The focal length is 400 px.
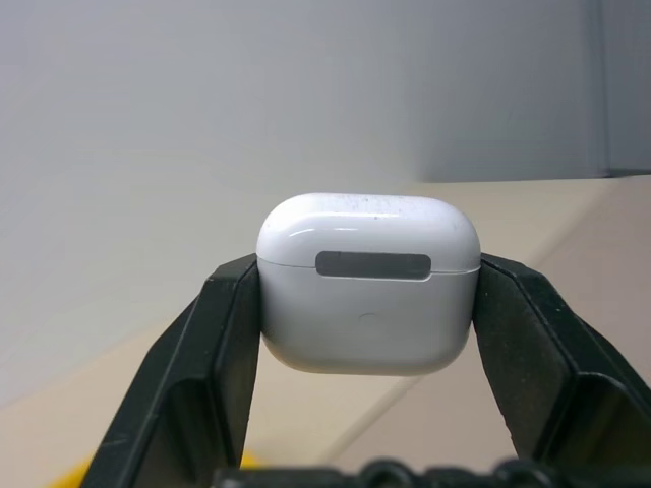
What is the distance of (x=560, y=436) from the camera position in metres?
0.063

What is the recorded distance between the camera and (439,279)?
8.3 cm

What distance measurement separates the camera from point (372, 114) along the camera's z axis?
2.729 ft

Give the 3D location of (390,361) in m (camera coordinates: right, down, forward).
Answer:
(0.015, 0.026, 0.090)

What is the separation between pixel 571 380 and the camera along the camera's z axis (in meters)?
0.060

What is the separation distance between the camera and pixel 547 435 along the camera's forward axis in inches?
2.51

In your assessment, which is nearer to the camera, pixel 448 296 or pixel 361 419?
pixel 448 296

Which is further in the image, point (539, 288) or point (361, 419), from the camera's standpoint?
point (361, 419)

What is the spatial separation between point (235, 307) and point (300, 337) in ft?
0.066

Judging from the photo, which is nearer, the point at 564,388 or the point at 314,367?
the point at 564,388

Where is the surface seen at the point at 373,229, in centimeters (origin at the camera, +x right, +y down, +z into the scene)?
(1.0, -0.3, 8.4)

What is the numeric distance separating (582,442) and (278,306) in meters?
0.059

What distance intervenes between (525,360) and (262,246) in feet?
0.181

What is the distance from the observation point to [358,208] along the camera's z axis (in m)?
0.086

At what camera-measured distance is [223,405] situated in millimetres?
63

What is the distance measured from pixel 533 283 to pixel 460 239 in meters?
0.016

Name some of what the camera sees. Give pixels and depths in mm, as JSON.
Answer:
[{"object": "white case", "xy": [368, 284], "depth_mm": 84}]

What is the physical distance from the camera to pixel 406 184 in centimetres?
89.7
